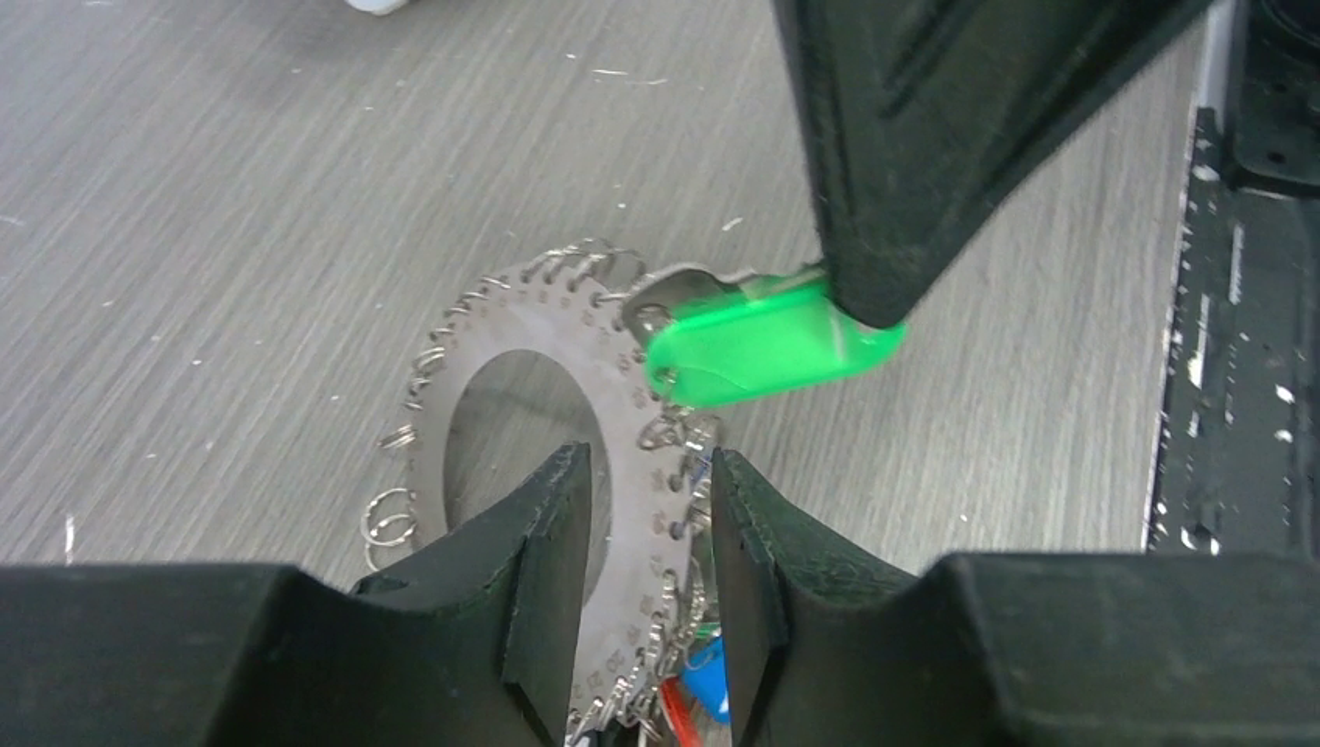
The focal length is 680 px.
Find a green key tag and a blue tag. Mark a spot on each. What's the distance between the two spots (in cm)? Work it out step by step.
Green key tag: pixel (763, 341), depth ~ 12.0 cm
Blue tag: pixel (702, 677), depth ~ 20.2 cm
Difference in the image plane ~ 9.7 cm
Depth difference = 20.2 - 12.0 = 8.2 cm
Total distance = sqrt(difference in the image plane**2 + depth difference**2) = sqrt(9.7**2 + 8.2**2) = 12.7 cm
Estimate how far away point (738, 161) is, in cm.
30.8
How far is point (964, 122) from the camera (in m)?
0.094
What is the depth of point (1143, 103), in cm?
30.1
